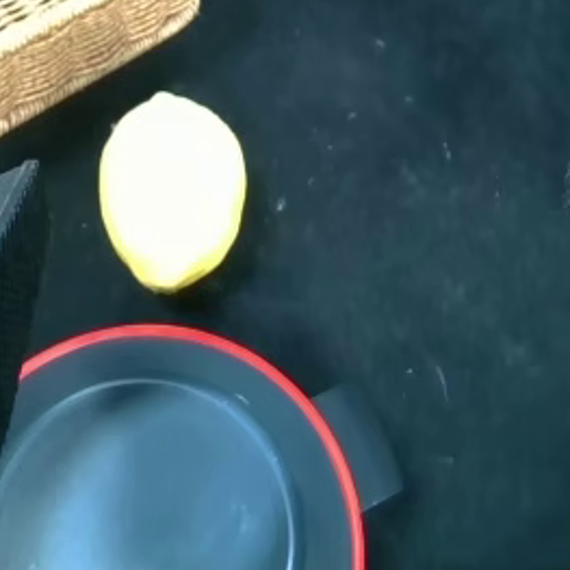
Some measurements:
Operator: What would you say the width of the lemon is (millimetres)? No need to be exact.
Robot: Close to 60 mm.
